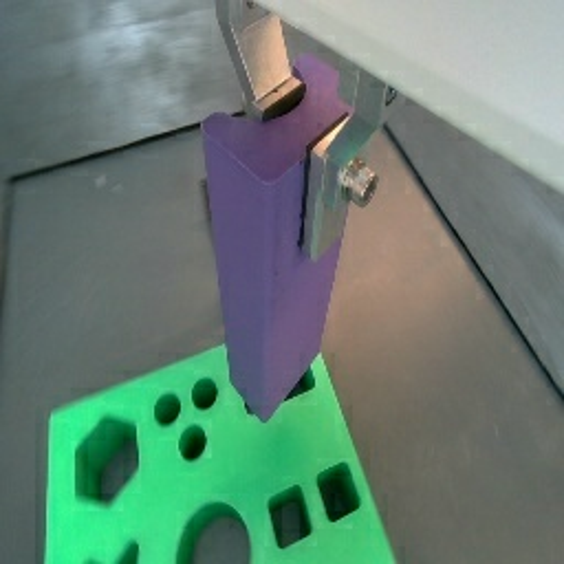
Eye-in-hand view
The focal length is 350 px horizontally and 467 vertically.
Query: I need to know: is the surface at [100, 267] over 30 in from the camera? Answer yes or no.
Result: no
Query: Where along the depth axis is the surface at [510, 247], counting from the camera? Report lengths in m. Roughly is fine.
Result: around 0.39 m
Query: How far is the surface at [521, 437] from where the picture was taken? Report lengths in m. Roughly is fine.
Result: around 0.32 m
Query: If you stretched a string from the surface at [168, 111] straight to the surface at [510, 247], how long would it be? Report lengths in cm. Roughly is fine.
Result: around 48 cm
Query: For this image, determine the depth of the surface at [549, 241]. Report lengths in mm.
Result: around 360 mm
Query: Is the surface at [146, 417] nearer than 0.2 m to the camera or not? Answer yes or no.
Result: no
